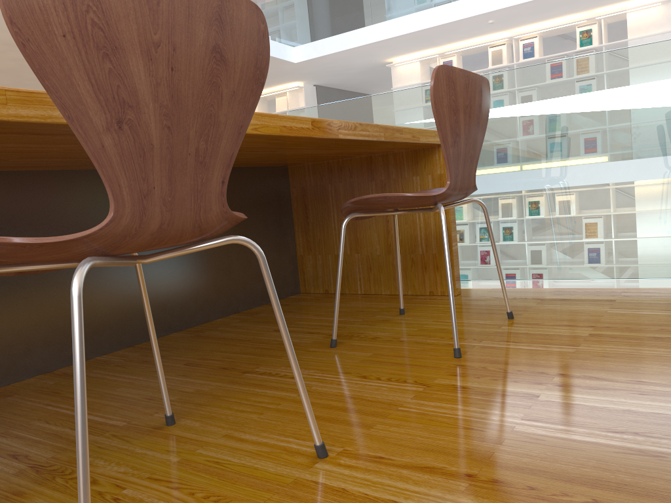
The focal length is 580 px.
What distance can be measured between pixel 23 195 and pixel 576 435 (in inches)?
57.0

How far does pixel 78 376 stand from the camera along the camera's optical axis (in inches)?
23.9

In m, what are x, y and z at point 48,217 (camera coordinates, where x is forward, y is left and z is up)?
(1.62, 0.80, 0.10)

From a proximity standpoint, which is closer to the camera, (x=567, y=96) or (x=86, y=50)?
(x=86, y=50)

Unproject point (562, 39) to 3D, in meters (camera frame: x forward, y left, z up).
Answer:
(9.39, -3.67, 3.43)

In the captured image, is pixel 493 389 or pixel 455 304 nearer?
pixel 493 389

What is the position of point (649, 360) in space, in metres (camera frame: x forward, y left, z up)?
(1.23, -0.66, -0.23)

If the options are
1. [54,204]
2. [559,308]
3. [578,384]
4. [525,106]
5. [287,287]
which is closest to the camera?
[578,384]

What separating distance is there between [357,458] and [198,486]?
0.80 ft

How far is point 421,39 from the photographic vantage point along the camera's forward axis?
299 inches

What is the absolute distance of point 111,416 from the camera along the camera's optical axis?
47.3 inches

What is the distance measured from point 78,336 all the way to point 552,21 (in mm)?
7920

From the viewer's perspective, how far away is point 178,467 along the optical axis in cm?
93

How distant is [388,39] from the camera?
7.44m

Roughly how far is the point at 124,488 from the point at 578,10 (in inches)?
299

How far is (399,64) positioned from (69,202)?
299 inches

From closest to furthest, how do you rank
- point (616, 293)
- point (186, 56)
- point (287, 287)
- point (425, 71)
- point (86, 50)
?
1. point (86, 50)
2. point (186, 56)
3. point (616, 293)
4. point (287, 287)
5. point (425, 71)

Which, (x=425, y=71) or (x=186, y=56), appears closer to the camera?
(x=186, y=56)

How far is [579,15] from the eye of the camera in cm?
716

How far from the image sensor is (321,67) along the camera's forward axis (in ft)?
28.5

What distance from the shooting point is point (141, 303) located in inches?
73.4

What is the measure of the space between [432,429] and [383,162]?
4.64ft

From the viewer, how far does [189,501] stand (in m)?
0.82
